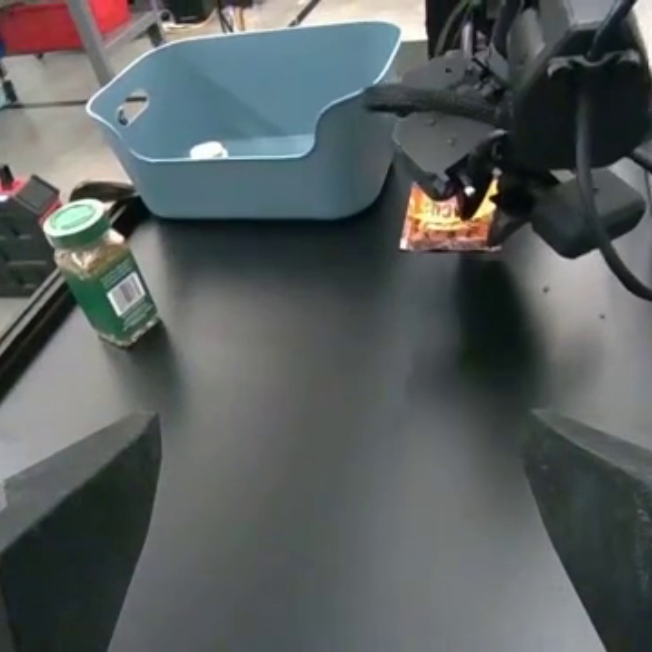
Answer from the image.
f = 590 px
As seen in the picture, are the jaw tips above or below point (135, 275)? below
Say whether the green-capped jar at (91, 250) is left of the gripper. yes
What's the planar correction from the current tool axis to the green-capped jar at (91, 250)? left by 151 mm, down by 31 mm
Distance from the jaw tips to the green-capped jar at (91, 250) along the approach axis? 306 mm
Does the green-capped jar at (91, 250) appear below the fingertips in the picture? no
